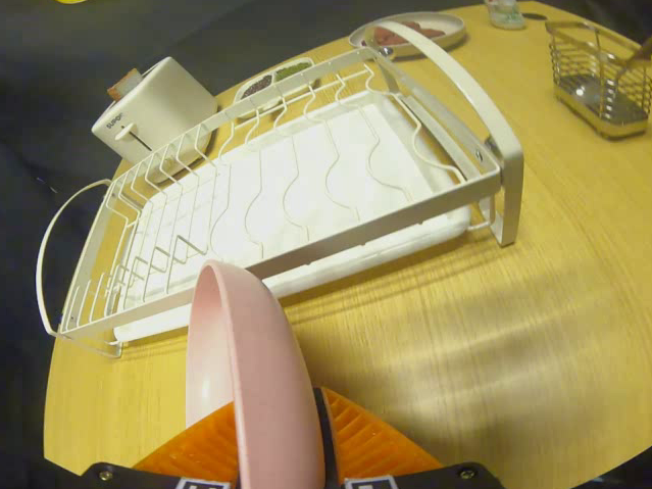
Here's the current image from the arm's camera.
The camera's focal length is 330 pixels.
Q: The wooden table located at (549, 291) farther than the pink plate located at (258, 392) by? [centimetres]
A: Around 9.8cm.
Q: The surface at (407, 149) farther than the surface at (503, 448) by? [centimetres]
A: Around 16.5cm.
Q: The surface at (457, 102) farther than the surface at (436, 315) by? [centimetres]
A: Around 10.5cm.
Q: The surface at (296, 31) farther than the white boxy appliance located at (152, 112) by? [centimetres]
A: Around 20.7cm.
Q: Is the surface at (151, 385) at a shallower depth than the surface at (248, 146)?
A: Yes.
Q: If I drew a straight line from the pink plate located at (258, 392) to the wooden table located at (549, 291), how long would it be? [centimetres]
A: Around 19.2cm.
